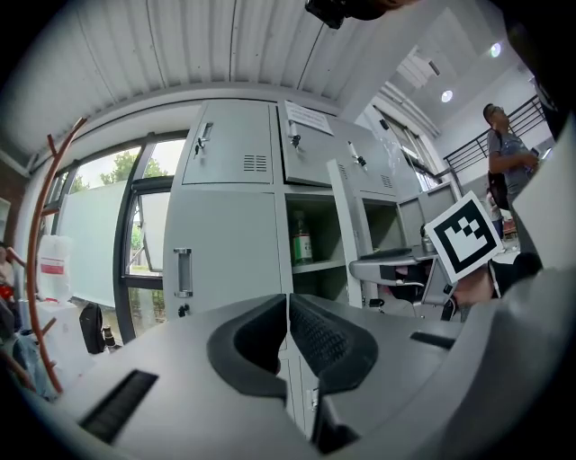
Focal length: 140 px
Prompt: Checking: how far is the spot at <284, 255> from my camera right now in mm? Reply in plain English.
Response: 342 millimetres.

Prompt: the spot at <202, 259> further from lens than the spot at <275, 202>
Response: no

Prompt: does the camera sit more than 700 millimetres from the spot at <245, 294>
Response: no

